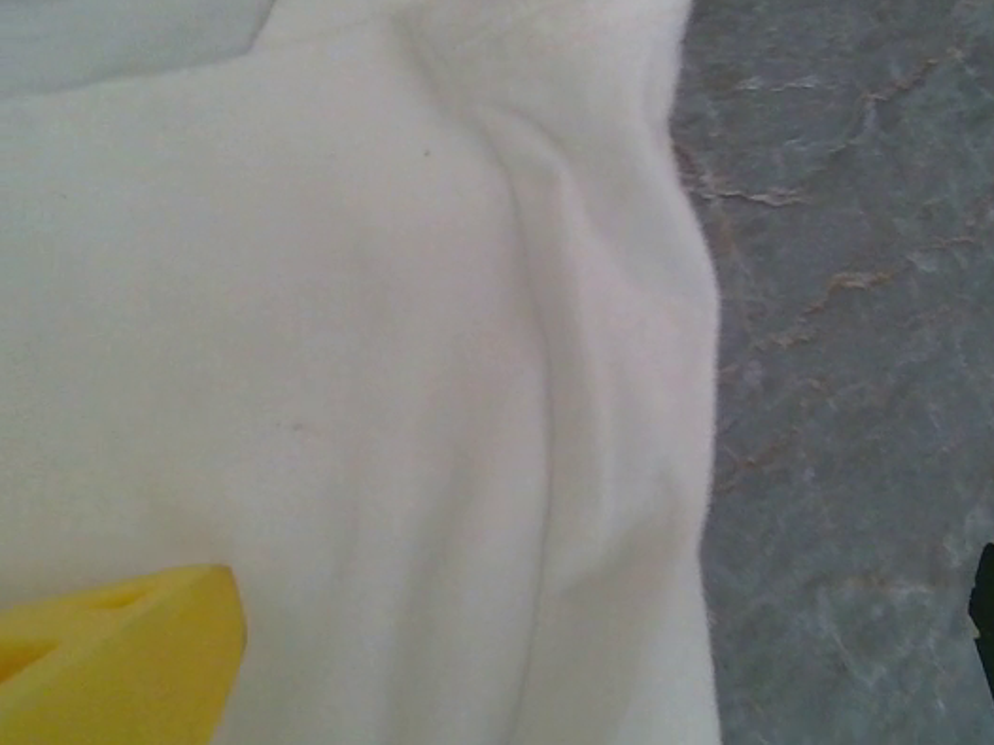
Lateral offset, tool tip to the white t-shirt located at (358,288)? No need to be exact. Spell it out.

Left by four centimetres

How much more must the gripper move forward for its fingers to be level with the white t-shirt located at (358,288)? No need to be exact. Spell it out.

Five centimetres

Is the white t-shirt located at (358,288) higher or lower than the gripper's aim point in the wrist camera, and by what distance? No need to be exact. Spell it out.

Up by two centimetres

